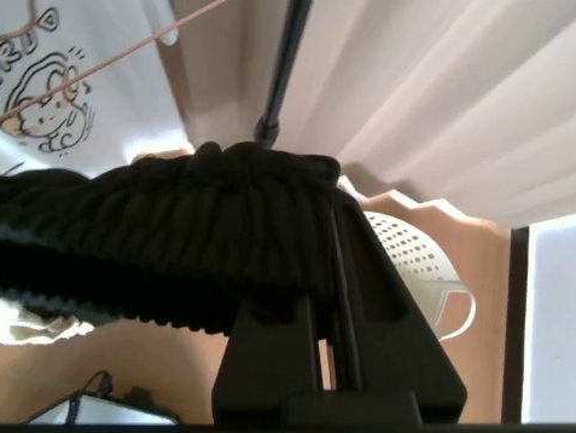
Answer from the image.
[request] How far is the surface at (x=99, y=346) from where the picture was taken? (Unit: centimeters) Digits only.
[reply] 115.7
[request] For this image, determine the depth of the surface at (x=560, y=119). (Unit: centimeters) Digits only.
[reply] 77.1
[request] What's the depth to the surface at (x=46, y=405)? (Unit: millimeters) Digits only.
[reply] 1091
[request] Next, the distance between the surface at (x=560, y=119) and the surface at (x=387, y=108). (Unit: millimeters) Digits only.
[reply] 336
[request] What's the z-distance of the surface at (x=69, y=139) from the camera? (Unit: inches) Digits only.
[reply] 26.1
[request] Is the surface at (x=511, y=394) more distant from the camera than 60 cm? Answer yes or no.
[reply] yes
